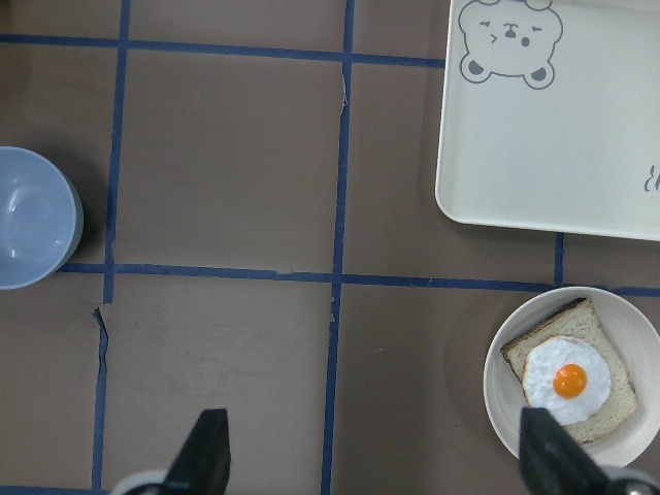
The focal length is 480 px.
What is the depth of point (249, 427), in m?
0.503
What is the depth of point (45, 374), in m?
0.497
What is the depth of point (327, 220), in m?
0.510
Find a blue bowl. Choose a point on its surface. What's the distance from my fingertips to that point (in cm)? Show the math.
Where the fingertips would meet: at (369, 420), depth ≈ 16.0 cm
Blue bowl: at (26, 232), depth ≈ 49.2 cm
Forward = object depth - fingertip depth = 49.2 - 16.0 = 33.2 cm
Right of the fingertips ≈ -32.8 cm
Down from the fingertips ≈ -7.5 cm
Total distance = √(forward² + right² + down²) = √(33.2² + (-32.8)² + (-7.5)²) = 47.3 cm
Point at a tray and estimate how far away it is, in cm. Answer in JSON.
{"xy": [557, 135], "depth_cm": 51.9}
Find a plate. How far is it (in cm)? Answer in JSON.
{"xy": [505, 414], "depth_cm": 50.2}
